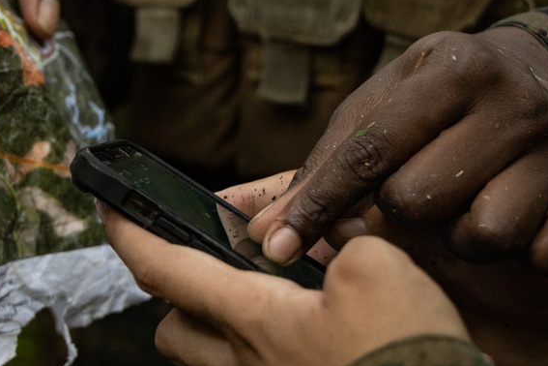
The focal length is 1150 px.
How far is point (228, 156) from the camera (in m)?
0.886
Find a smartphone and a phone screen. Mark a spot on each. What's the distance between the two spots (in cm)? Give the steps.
Smartphone: pixel (177, 208), depth ≈ 50.0 cm
Phone screen: pixel (199, 209), depth ≈ 51.6 cm
Offset across the image ≈ 1.0 cm
Depth offset = 51.6 - 50.0 = 1.6 cm
Total distance = √(offset across the image² + depth offset²) = √(1.0² + 1.6²) = 1.9 cm
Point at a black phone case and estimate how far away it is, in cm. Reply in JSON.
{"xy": [150, 206], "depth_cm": 48.9}
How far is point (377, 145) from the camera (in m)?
0.491
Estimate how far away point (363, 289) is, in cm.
41.5
